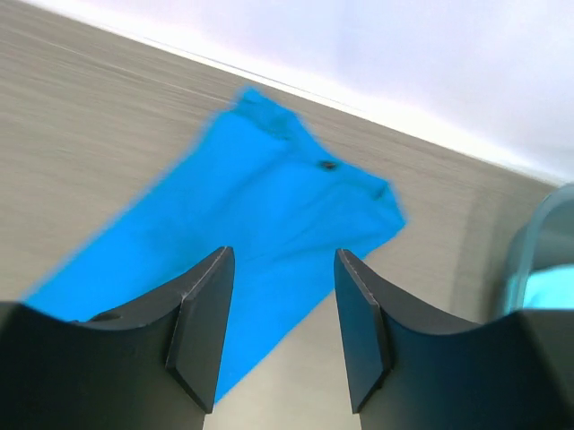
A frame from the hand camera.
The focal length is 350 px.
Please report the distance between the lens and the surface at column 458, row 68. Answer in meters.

0.33 m

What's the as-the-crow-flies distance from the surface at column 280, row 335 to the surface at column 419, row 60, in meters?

0.31 m

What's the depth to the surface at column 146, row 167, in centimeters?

40 cm

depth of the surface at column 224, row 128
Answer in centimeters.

40 cm

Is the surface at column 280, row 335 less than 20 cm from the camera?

nope

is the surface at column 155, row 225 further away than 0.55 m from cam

nope

